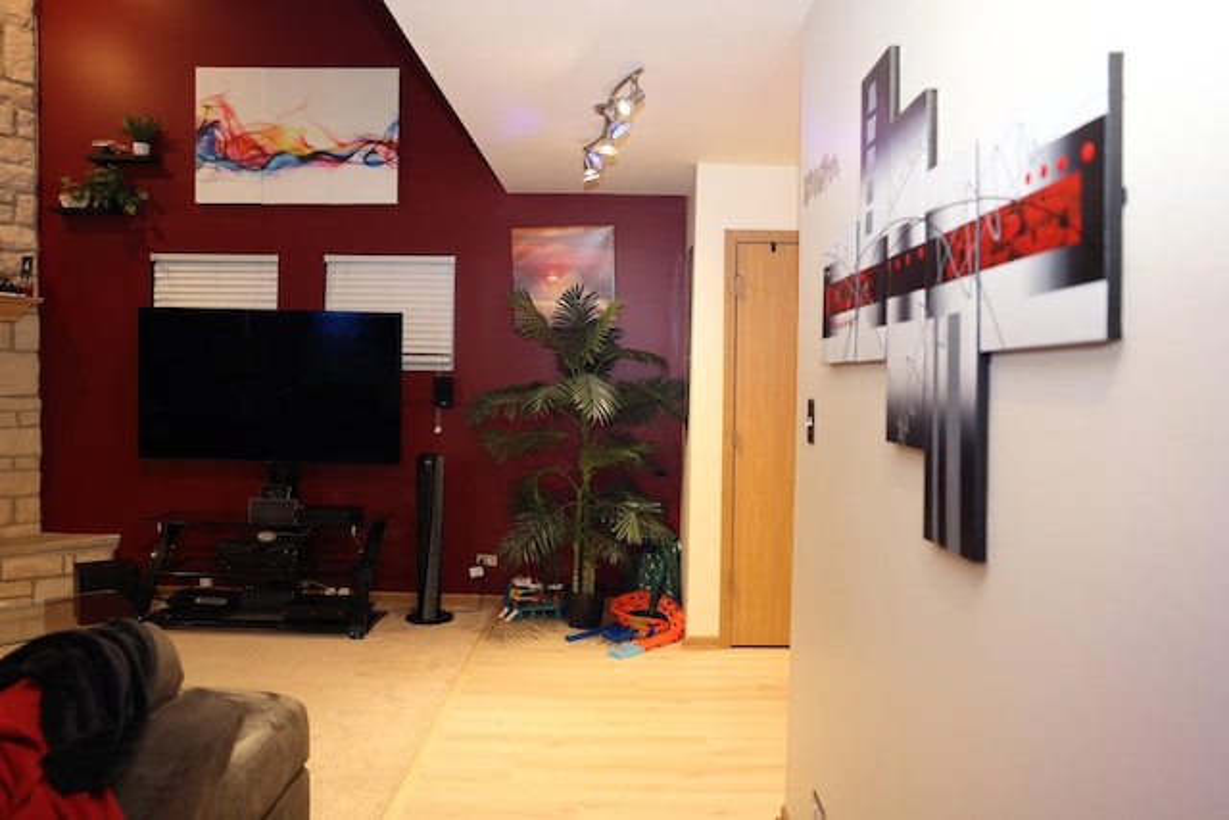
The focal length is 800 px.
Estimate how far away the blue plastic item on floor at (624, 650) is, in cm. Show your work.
Edges: (608, 655), (642, 647)
Real size: about 18.3 cm
Apparent size = sqrt((642 - 608)^2 + (655 - 647)^2) = 35 px
Distance from the camera = focal length * real size / apparent size = 800 * 18.3 / 35 = 418.3 cm
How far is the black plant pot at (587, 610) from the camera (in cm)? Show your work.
Edges: (563, 609), (604, 609)
Real size: about 22.4 cm
Apparent size = 604 - 563 = 41 px
Distance from the camera = focal length * real size / apparent size = 800 * 22.4 / 41 = 437.1 cm
